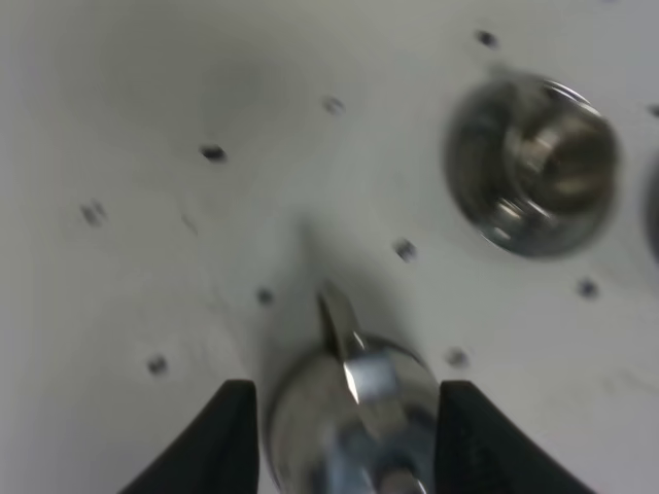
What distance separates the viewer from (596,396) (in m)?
0.326

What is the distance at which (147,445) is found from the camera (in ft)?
1.018

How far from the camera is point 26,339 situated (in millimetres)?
307

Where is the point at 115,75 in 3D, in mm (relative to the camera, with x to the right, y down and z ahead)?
(-103, -81, 306)

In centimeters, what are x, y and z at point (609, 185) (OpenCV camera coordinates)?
(13.0, -2.7, 29.2)

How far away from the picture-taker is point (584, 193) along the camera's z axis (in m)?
0.291

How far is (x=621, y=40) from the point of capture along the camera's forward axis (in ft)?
1.067

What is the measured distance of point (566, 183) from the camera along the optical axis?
29.0 cm

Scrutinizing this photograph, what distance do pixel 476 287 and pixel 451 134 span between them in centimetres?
8.1

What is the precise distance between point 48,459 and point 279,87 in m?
0.212

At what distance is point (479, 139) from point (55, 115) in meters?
0.205

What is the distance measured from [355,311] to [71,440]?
0.499 ft

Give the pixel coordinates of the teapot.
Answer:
(356, 407)

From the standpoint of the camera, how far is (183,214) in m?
0.319

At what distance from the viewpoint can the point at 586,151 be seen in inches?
11.34
